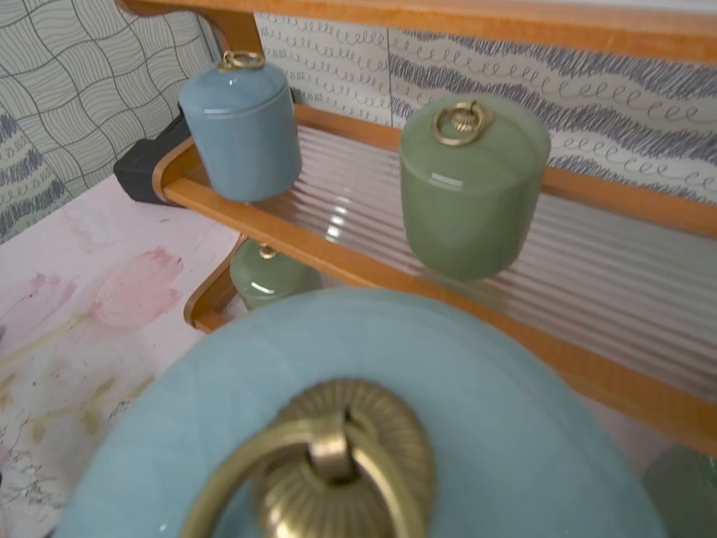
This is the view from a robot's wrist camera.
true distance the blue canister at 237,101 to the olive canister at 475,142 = 150 millimetres
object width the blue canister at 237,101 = 72 millimetres
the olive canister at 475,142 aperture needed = 69 millimetres
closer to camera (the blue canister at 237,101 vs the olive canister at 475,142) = the olive canister
